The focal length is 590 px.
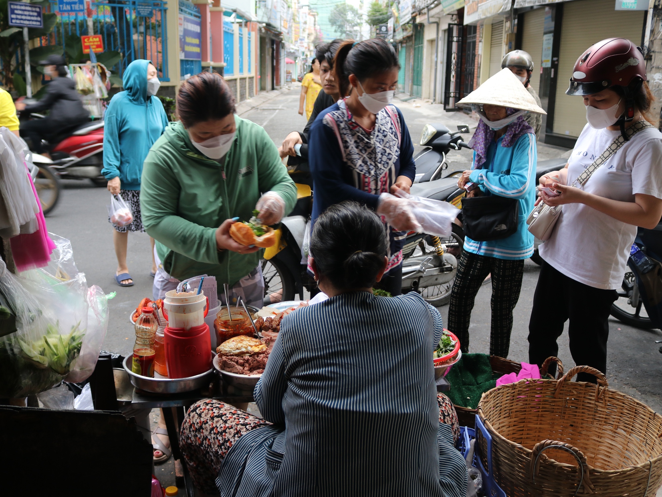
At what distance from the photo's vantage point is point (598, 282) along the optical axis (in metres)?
2.74

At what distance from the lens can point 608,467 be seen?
254cm

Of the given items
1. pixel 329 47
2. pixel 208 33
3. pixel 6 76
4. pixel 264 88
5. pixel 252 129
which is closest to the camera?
pixel 252 129

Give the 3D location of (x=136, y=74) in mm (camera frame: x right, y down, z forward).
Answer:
(-1596, -1433, 4863)

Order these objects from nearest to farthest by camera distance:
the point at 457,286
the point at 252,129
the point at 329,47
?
the point at 252,129
the point at 457,286
the point at 329,47

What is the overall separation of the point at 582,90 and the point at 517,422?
1.48 meters

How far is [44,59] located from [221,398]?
42.1 feet

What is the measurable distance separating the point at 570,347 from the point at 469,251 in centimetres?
72

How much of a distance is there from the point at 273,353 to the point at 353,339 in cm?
27

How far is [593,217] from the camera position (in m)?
2.76

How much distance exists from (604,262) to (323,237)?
63.5 inches

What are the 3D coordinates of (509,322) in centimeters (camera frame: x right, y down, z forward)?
(100, 42, 336)

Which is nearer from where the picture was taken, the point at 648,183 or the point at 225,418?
the point at 225,418

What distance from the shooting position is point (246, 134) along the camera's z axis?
2456mm

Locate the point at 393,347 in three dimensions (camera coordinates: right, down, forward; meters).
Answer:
(0.18, 0.28, 1.68)

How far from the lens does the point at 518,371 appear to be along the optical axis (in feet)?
9.67

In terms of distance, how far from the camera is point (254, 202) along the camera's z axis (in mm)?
2540

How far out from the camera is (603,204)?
2610mm

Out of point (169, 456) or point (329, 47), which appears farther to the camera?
point (329, 47)

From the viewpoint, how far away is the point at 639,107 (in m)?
2.61

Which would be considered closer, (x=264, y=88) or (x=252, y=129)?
(x=252, y=129)

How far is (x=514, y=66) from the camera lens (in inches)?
183

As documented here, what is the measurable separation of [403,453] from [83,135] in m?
8.62
